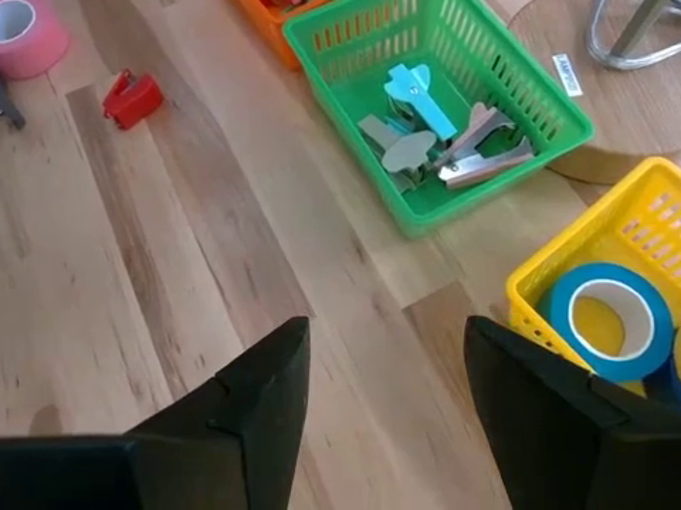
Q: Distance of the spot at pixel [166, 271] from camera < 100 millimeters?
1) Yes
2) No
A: 2) No
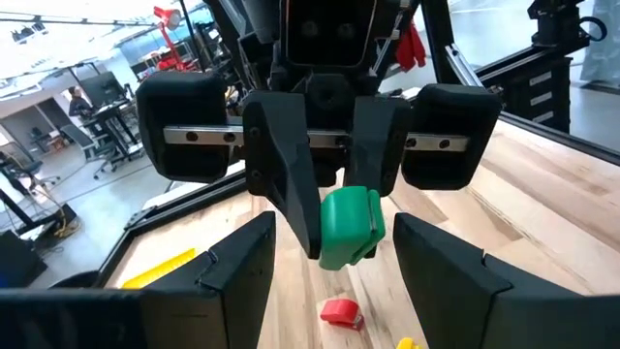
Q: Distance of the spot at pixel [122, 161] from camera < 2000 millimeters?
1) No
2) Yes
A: 1) No
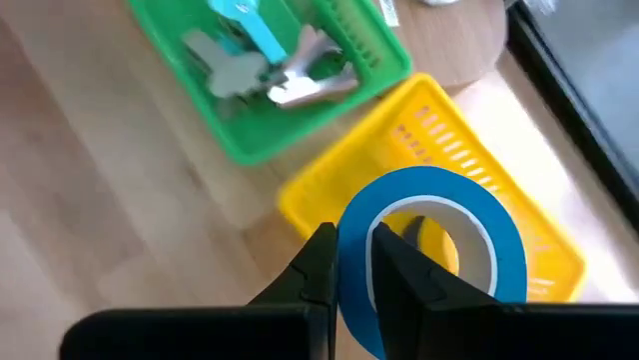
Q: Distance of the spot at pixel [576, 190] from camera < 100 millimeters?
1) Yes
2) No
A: 2) No
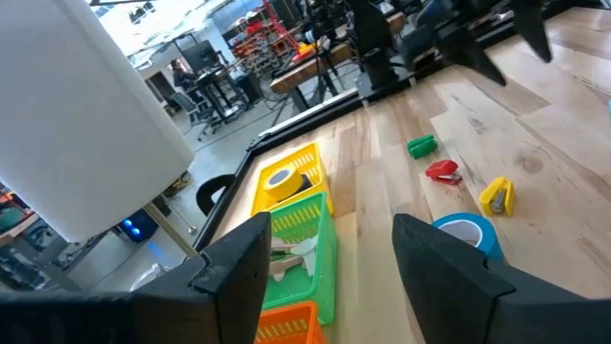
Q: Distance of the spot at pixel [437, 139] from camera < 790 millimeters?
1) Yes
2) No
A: 1) Yes
